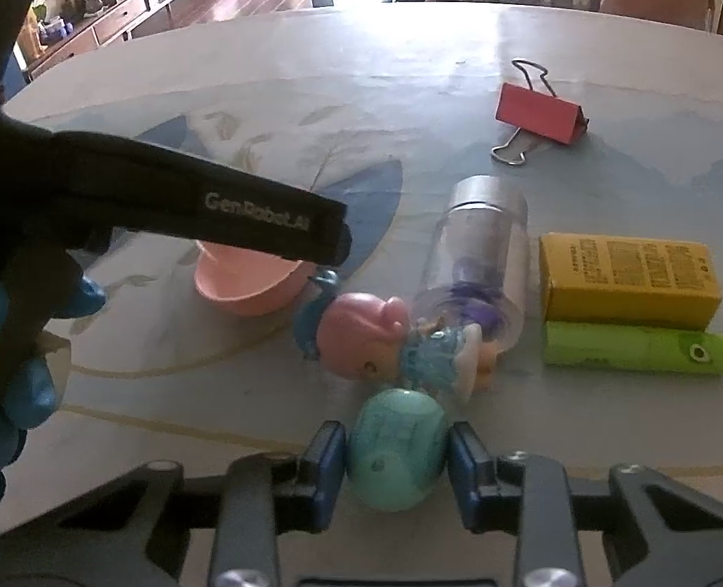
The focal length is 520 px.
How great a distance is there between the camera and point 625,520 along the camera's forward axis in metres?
0.07

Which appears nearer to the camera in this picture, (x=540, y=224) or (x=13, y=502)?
(x=13, y=502)

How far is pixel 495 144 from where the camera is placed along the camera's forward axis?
283mm

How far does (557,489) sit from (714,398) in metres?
0.13

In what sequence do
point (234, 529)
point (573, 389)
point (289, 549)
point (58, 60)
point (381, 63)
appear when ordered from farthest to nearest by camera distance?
point (58, 60) > point (381, 63) > point (573, 389) > point (289, 549) > point (234, 529)

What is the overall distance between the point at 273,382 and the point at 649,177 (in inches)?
8.75

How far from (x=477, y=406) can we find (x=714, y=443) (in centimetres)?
9.1

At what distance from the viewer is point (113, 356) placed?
21.8cm

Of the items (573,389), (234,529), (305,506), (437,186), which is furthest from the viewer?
(437,186)

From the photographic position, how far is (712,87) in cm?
31.8

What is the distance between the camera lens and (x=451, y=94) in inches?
12.95

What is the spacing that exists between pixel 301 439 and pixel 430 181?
15.1 cm

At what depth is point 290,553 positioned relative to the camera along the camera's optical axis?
0.15m

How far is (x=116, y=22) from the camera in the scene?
2.50 metres

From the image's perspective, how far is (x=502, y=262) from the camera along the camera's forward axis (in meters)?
0.18

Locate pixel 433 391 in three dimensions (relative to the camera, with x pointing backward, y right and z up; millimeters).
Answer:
(-166, 23, -32)

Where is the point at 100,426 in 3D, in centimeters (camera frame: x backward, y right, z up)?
(-19.3, -10.9, -5.4)

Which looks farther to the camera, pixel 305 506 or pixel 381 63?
pixel 381 63

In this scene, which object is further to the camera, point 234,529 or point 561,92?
point 561,92

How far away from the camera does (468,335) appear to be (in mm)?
164

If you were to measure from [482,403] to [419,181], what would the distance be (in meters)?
0.13

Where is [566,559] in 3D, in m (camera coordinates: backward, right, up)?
(-0.058, 0.026, -0.034)

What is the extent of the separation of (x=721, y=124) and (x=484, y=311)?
0.27m
